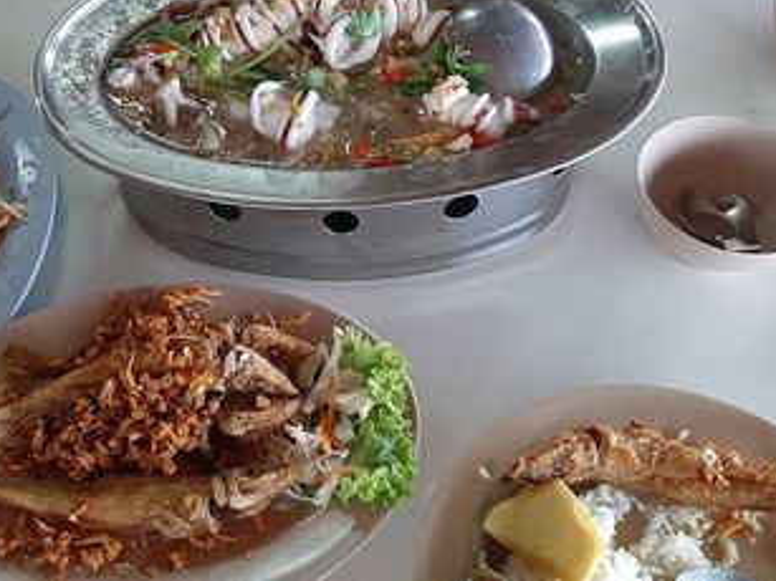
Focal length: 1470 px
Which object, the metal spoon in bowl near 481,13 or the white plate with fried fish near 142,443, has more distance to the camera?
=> the metal spoon in bowl
